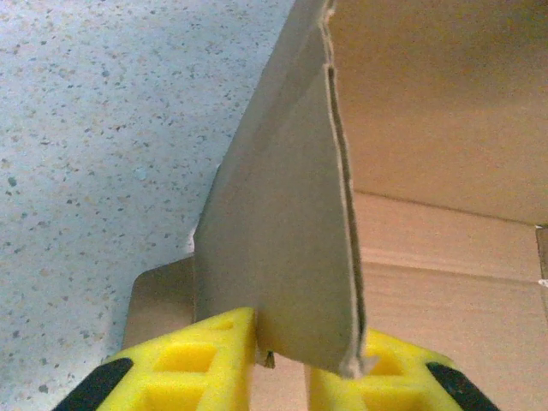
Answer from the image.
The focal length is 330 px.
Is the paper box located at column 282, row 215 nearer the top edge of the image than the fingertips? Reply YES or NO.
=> YES.
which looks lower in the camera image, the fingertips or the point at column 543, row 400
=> The point at column 543, row 400.
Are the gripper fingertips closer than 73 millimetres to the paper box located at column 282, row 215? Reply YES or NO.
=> YES.
